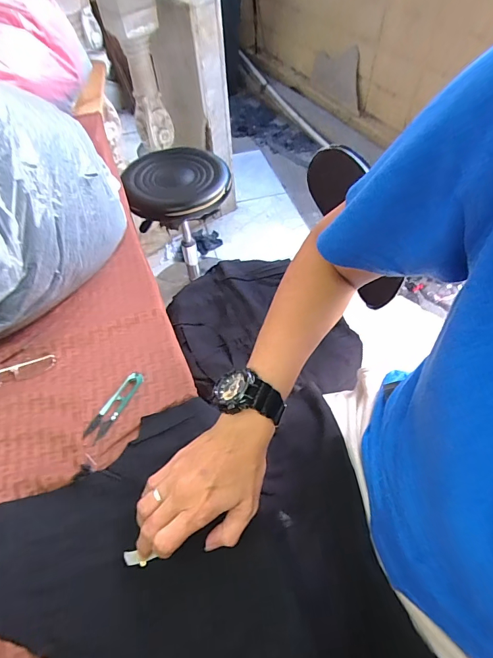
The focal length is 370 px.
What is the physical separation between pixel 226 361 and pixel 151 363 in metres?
0.190

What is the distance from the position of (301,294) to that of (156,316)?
26.1cm

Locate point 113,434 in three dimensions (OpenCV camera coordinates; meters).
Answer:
(-0.161, 0.128, 0.447)

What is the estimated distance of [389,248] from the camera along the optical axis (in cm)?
30.1

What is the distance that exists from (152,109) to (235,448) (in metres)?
1.368

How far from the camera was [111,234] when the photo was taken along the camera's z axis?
2.045 ft

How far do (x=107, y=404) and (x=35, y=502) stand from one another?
0.422ft

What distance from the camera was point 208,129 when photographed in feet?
4.755

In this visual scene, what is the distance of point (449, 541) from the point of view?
31.4cm

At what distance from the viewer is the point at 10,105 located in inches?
18.19

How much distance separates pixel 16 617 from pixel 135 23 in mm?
1533

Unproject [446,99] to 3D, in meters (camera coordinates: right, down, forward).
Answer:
(0.118, -0.135, 0.226)

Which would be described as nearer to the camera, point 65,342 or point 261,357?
point 261,357

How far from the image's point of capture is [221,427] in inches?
14.28

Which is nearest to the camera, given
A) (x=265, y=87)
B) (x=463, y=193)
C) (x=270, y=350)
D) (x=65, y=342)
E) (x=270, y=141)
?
(x=463, y=193)

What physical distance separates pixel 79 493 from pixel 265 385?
237 millimetres

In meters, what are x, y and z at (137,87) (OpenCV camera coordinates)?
(-0.395, -0.871, 1.365)

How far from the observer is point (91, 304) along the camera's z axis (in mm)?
576

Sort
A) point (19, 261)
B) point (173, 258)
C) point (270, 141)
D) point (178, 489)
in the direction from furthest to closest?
point (270, 141), point (173, 258), point (19, 261), point (178, 489)

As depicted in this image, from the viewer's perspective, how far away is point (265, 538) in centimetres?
43.1

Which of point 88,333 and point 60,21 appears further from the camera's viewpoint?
point 60,21

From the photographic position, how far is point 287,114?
86.81 inches

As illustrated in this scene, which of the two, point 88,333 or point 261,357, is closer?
point 261,357
